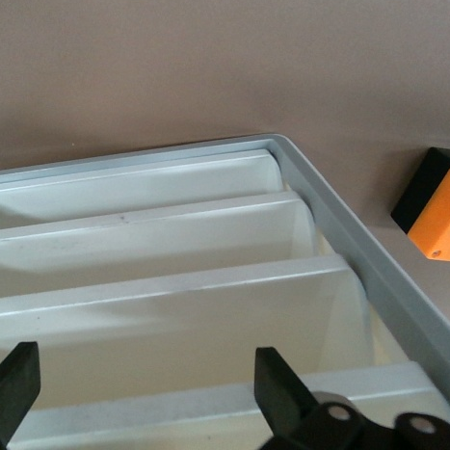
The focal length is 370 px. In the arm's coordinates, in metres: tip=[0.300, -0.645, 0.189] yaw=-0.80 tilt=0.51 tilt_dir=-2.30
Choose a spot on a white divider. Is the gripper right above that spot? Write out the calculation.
White divider: pixel (115, 190)
Going straight down, the gripper lands at: (149, 364)
Gap right in the image ≈ -0.030 m
Gap up in the image ≈ -0.009 m (measured in the arm's xy plane; from this camera angle, the point appears above the landing spot)
Image right, in the arm's axes = (cos(yaw), sin(yaw)) = (cos(-0.80), sin(-0.80)) = (0.697, -0.717)
Image up, in the arm's axes = (-sin(yaw), cos(yaw)) = (0.717, 0.697)
Move = gap right · image right + gap up · image up = -0.030 · (0.697, -0.717) + (-0.009) · (0.717, 0.697) = (-0.027, 0.015) m
Goal = tip + move = (0.300, -0.645) + (-0.027, 0.015) = (0.273, -0.630) m
Length of the move = √((-0.027)² + 0.015²) = 0.031 m
Lined up (within 0.02 m)? 0.031 ≥ 0.02, so no
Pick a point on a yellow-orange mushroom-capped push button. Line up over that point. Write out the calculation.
Yellow-orange mushroom-capped push button: pixel (436, 211)
Going straight down, the gripper lands at: (149, 364)
Gap right in the image ≈ 0.239 m
Gap up in the image ≈ -0.029 m (measured in the arm's xy plane; from this camera angle, the point appears above the landing spot)
Image right, in the arm's axes = (cos(yaw), sin(yaw)) = (cos(-0.80), sin(-0.80)) = (0.697, -0.717)
Image up, in the arm's axes = (-sin(yaw), cos(yaw)) = (0.717, 0.697)
Move = gap right · image right + gap up · image up = 0.239 · (0.697, -0.717) + (-0.029) · (0.717, 0.697) = (0.146, -0.192) m
Goal = tip + move = (0.300, -0.645) + (0.146, -0.192) = (0.446, -0.837) m
Length of the move = √(0.146² + (-0.192)²) = 0.241 m
Already lined up (within 0.02 m)? 0.241 ≥ 0.02, so no
